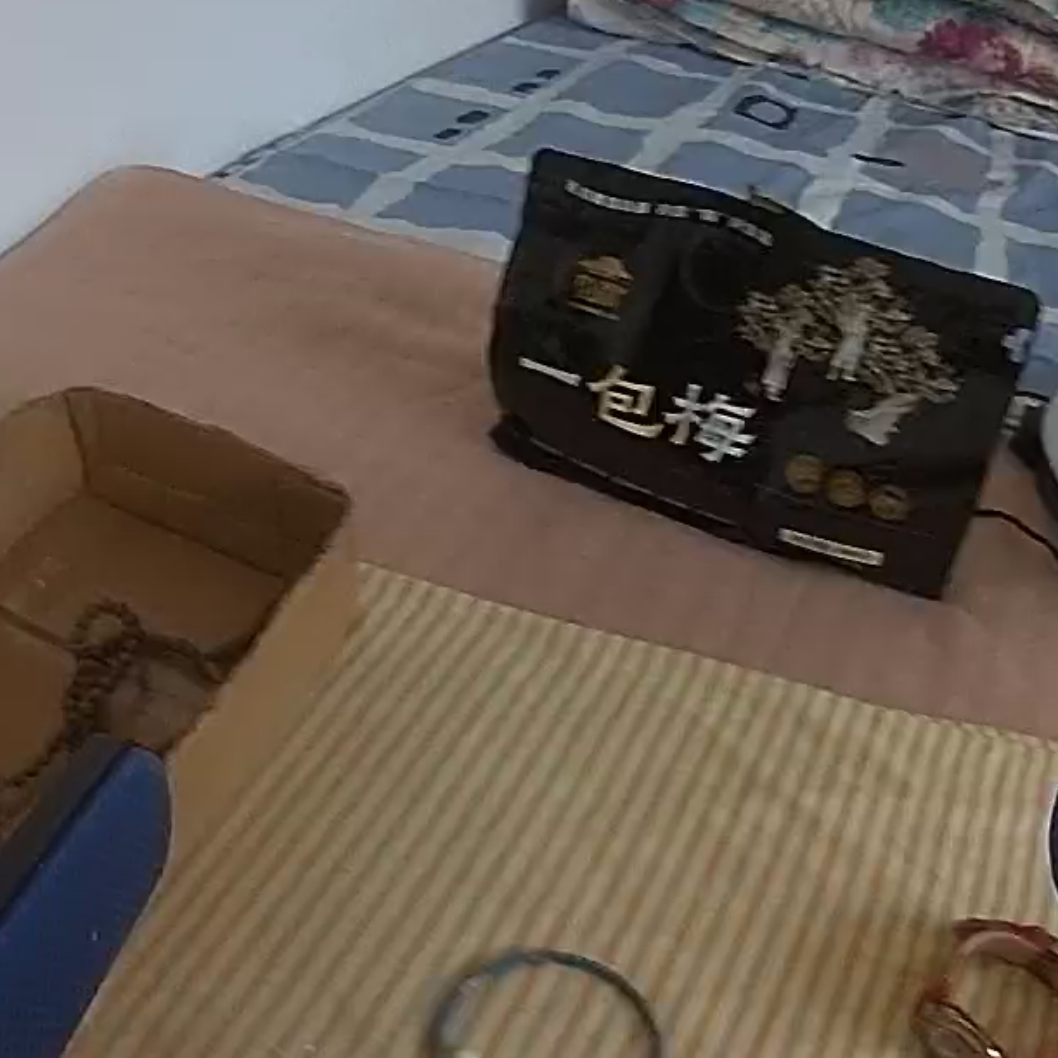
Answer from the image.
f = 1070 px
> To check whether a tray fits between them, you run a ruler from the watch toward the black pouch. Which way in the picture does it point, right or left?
Left
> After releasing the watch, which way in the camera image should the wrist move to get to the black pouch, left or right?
Left
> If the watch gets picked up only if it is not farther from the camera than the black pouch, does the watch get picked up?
Yes
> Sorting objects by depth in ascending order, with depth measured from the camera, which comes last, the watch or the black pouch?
The black pouch
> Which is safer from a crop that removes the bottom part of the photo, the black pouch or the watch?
The black pouch
